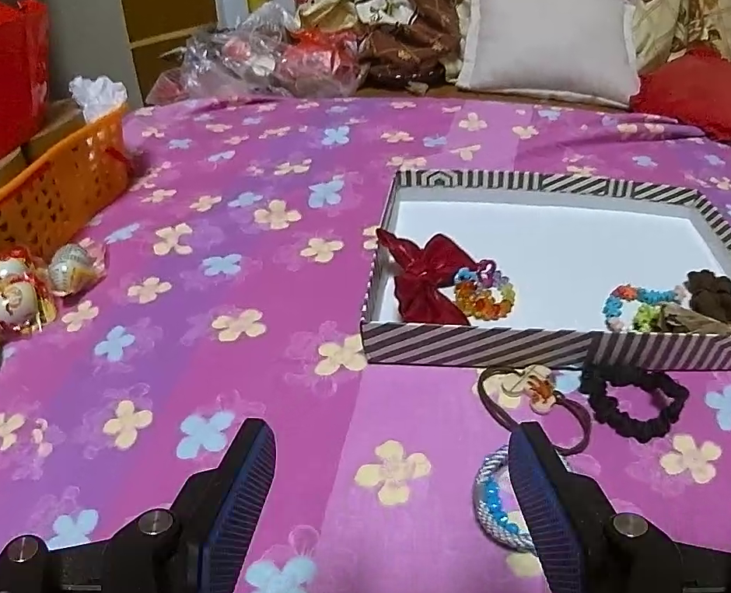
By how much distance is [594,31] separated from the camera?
0.868 meters

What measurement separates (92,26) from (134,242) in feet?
4.374

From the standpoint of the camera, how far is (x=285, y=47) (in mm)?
961

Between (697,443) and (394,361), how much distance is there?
20.8cm

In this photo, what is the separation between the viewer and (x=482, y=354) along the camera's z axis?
0.970ft

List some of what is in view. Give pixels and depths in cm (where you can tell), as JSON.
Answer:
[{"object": "colourful bead bracelet", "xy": [484, 293]}, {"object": "blue bead bracelet", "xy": [494, 505]}, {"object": "striped tray", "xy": [560, 347], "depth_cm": 28.1}, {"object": "charm", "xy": [530, 394], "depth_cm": 27.8}, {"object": "flower bracelet", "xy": [634, 305]}, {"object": "black scrunchie", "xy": [634, 404], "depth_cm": 26.7}]

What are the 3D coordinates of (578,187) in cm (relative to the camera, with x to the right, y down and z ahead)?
(21.3, -11.1, 44.0)

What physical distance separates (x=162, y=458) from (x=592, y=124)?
70.7cm

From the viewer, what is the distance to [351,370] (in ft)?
1.035

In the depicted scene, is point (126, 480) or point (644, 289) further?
point (644, 289)

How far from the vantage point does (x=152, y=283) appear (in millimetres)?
416

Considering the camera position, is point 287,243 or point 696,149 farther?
point 696,149

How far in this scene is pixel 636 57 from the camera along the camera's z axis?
35.82 inches

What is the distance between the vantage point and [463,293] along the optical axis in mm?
338

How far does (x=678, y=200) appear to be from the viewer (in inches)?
16.57

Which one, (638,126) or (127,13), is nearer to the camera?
(638,126)

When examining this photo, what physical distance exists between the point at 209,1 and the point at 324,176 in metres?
1.005

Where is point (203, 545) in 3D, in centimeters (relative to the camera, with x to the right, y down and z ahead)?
(-2.8, 4.2, 7.1)
